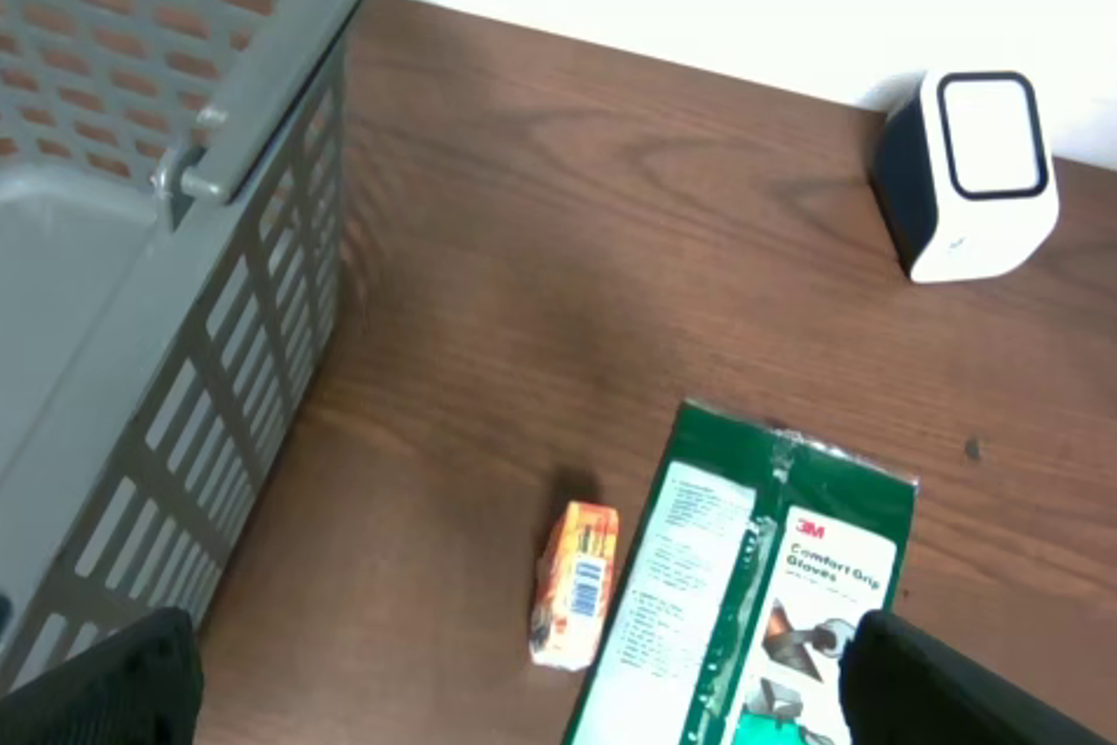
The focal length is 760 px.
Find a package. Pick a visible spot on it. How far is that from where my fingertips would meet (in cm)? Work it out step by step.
Where the fingertips would meet: pixel (505, 650), depth ~ 9.5 cm
Package: pixel (574, 568), depth ~ 36.4 cm
Ahead = object depth - fingertip depth = 36.4 - 9.5 = 26.9 cm
Right of the fingertips ~ 3.0 cm
Down from the fingertips ~ 5.6 cm
Straight-line distance = sqrt(ahead**2 + right**2 + down**2) = sqrt(26.9**2 + 3.0**2 + 5.6**2) = 27.6 cm
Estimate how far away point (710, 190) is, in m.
0.53
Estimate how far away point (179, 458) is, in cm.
25.2
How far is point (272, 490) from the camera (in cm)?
41.5
